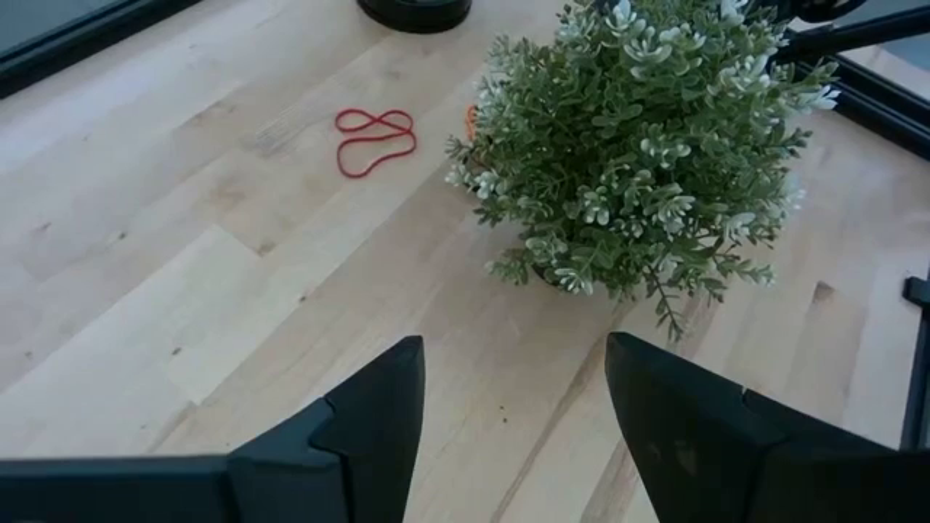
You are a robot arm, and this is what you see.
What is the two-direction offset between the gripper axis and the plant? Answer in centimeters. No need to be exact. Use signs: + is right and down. [6, -4]
